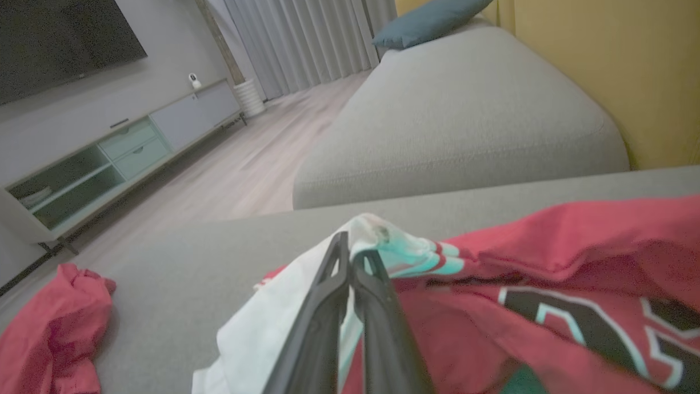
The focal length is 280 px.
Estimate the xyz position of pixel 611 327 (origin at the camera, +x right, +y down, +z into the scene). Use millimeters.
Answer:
(101, 51, 102)

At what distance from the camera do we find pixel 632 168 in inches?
16.09

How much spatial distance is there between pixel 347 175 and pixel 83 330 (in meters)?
0.400

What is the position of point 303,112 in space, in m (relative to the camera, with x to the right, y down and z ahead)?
(-0.440, -0.791, 2.707)

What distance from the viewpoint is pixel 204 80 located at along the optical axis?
10.028 ft

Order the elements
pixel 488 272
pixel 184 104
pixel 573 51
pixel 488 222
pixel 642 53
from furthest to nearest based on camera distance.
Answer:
pixel 184 104
pixel 573 51
pixel 642 53
pixel 488 222
pixel 488 272

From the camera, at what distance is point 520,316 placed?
0.117 meters

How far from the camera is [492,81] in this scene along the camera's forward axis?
1.957 ft

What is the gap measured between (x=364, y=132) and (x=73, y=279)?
1.634 feet

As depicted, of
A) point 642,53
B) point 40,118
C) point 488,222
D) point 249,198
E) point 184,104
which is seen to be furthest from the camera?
point 184,104

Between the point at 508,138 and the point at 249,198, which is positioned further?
the point at 249,198

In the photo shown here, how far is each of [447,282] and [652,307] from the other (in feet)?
0.268

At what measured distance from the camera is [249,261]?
0.305 metres

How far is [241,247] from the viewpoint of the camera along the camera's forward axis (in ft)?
1.111

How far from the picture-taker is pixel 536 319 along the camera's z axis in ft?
0.376

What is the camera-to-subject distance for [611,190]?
0.233m

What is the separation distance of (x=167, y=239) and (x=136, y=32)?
2948 mm

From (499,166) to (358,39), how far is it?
3.411 m

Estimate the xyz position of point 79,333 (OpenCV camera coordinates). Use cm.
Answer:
(-25.3, 12.7, 24.4)

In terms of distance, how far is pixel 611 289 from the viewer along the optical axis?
4.60 inches

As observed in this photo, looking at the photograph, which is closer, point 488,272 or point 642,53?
point 488,272

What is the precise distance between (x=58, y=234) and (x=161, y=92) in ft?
5.236
